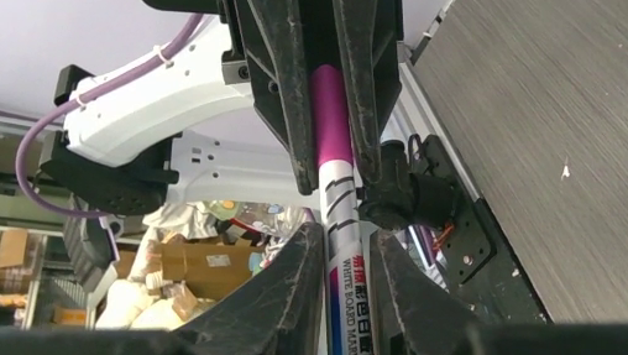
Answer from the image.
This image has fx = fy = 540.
(1) What's the camera's distance to the whiteboard marker at (x=349, y=346)?
Solution: 10.8 cm.
(2) Between the surface at (x=1, y=256) and the whiteboard marker at (x=349, y=346), what's the distance?
Solution: 440.6 cm.
(3) Could you estimate how far the surface at (x=210, y=329) is from the camera?
Solution: 7.6 cm.
(4) Is the surface at (x=1, y=256) in excess of 300 cm from the lens? Yes or no?
Solution: Yes.
(5) Tell me the distance from the viewpoint to the surface at (x=409, y=220).
Solution: 59.9 cm.
(6) The surface at (x=528, y=254) or the surface at (x=626, y=229): which one is nearer the camera?
Solution: The surface at (x=626, y=229).
(7) How far back from the lens is the surface at (x=603, y=151)?
Solution: 47.1 cm.
(8) Camera-to-surface at (x=524, y=229) range?
Solution: 54.5 cm.
